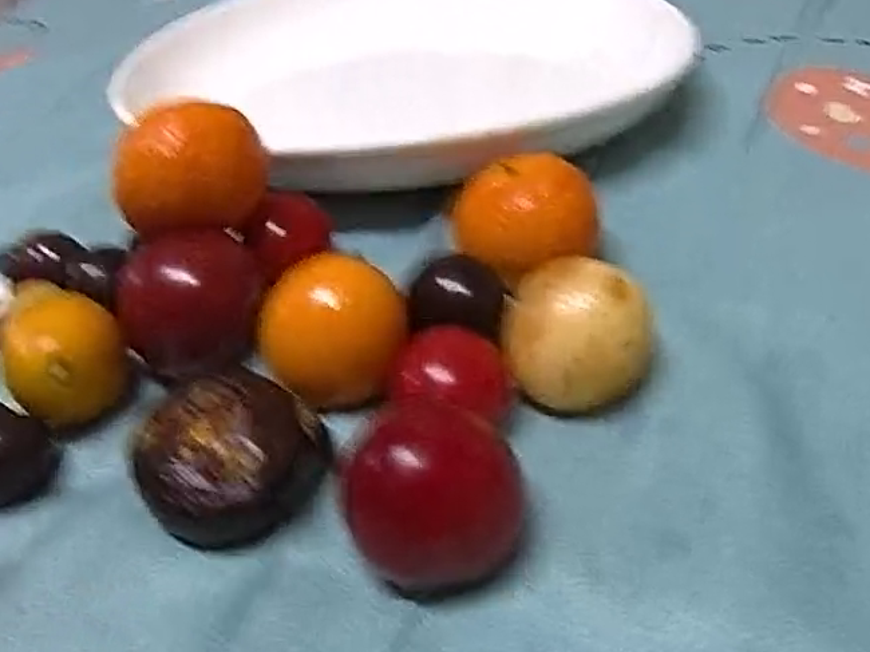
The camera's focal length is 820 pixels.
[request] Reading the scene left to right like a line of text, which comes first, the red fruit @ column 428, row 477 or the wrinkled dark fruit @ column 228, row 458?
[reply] the wrinkled dark fruit
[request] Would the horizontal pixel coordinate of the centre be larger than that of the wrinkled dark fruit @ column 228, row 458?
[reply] yes
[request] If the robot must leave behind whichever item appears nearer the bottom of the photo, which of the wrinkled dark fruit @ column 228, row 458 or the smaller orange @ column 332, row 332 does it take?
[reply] the smaller orange
